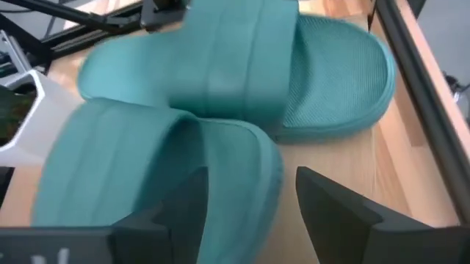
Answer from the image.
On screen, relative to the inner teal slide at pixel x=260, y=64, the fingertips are lower.
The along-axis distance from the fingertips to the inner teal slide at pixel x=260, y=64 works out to 5.1 centimeters.
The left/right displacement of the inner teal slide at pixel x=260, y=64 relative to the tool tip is 0.6 centimeters right.
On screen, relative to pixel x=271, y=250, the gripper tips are higher.
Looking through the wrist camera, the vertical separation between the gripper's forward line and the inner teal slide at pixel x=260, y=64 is 4.5 centimeters up.
